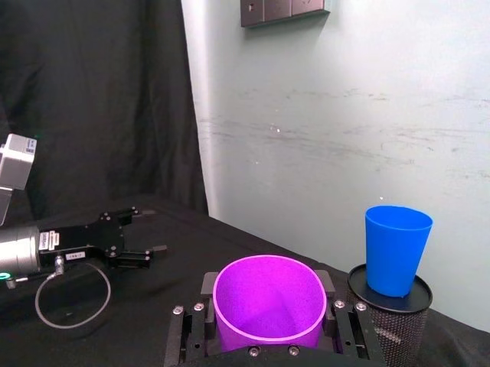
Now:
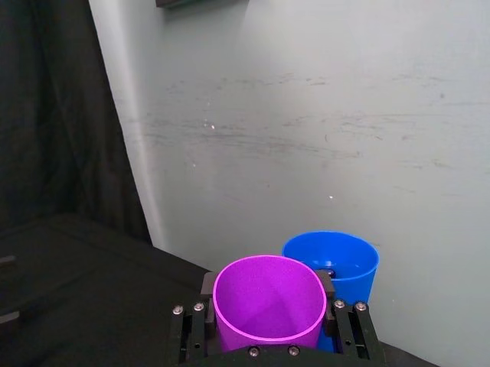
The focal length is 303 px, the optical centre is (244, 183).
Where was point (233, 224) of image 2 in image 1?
[287, 217]
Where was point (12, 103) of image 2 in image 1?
[120, 101]
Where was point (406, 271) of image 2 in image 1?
[446, 269]
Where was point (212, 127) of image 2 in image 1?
[277, 130]
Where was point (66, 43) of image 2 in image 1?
[163, 54]
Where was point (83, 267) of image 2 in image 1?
[176, 233]
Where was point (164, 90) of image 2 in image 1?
[237, 96]
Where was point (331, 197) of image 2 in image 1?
[381, 198]
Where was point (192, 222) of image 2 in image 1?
[248, 213]
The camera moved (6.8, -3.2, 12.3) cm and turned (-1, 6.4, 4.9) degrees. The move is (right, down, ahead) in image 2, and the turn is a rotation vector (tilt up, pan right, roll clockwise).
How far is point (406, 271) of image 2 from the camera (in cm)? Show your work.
Same point in image 1: (446, 269)
Lens distortion: small
With the camera's turn undone = (446, 269) rotated by (1, -6.4, -4.9) degrees = (405, 243)
Parallax in y = 243 - 271 = -28 px
Pixels from centre = 243 - 183 = 60 px
Depth = (focal length * move down - pixels from centre * move ahead) / parallax = (303 * (-3.2) - 60 * 12.3) / (-28) = (-969.6 - 738) / (-28) = -1707.6 / (-28) = 61.0 cm
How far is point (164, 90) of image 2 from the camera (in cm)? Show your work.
Same point in image 1: (237, 96)
Lens distortion: small
With the camera's turn undone = (237, 96) rotated by (1, -6.4, -4.9) degrees = (195, 92)
Parallax in x = 195 - 164 = 31 px
Pixels from centre = 195 - 244 = -49 px
Depth = (focal length * move right - pixels from centre * move ahead) / parallax = (303 * 6.8 - (-49) * 12.3) / 31 = (2060.4 - (-602.7)) / 31 = 2663.1 / 31 = 85.9 cm
